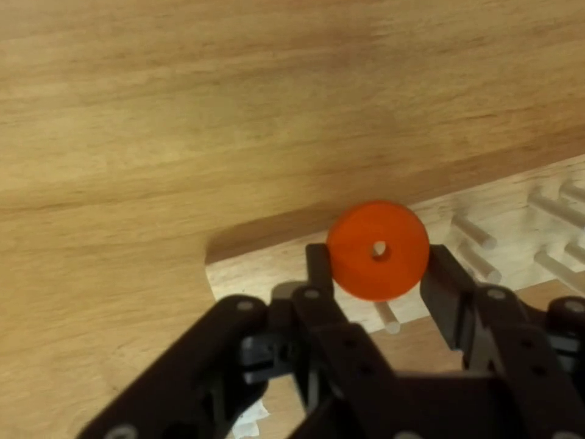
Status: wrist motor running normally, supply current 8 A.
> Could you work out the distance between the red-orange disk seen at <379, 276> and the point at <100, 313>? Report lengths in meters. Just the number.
0.126
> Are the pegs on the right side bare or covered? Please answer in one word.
Bare
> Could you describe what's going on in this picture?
A black gripper is holding an orange disk with a hole in its middle above a pale wooden board with pegs. The board rests on a wood-grain surface, and several of its pegs are visible on the right.
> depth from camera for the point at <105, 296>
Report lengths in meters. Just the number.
0.196
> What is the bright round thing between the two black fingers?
It is an orange disk with a small hole in the center.
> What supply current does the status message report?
The reported supply current is 8 A.
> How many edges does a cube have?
Twelve edges
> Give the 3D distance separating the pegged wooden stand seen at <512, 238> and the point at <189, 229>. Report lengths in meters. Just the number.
0.139
